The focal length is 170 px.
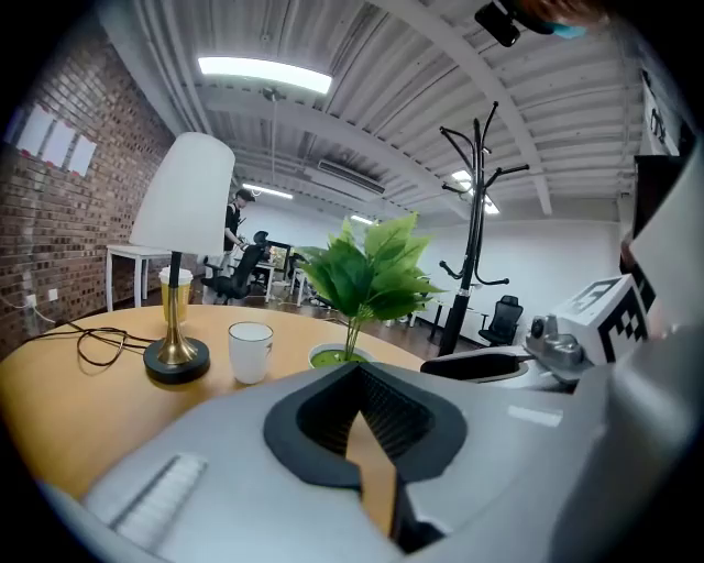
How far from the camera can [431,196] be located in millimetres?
3212

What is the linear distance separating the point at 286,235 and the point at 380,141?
3.531 metres

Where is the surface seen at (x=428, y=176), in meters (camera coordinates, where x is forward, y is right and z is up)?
(2.376, 1.192, 1.719)

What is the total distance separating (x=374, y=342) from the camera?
1.816 ft

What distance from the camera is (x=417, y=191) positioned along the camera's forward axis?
10.473ft

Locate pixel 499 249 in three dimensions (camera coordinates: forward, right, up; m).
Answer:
(2.636, 2.805, 0.603)

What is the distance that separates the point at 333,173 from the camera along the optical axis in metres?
2.605

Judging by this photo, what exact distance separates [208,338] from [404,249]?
46.5 cm

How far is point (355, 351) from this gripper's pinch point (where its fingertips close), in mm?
168

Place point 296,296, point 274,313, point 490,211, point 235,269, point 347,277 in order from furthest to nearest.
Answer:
point 296,296, point 490,211, point 235,269, point 274,313, point 347,277

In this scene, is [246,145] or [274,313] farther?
[246,145]

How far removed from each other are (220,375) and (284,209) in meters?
5.002

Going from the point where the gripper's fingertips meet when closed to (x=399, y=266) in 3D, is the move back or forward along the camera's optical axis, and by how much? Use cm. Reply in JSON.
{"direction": "forward", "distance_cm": 7.9}

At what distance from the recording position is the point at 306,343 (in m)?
0.438

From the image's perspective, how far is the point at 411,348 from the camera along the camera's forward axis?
2420 millimetres

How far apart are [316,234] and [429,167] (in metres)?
3.396

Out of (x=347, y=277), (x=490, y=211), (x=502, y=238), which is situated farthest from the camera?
(x=502, y=238)

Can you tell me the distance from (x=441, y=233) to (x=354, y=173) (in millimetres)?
2591

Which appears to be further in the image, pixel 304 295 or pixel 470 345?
pixel 304 295

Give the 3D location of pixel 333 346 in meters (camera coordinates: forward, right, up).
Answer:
(0.275, -0.039, -0.117)

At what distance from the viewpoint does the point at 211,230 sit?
7.42 inches

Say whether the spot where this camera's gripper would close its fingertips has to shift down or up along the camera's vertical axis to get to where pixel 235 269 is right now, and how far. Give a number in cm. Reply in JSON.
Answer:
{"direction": "up", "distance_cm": 16.5}

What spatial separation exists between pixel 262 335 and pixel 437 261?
4286 millimetres

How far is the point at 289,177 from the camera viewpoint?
292.9cm

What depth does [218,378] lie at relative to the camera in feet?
0.693

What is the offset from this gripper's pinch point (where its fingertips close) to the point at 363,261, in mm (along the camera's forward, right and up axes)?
(79, 0, 75)

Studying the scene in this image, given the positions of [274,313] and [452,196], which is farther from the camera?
[452,196]
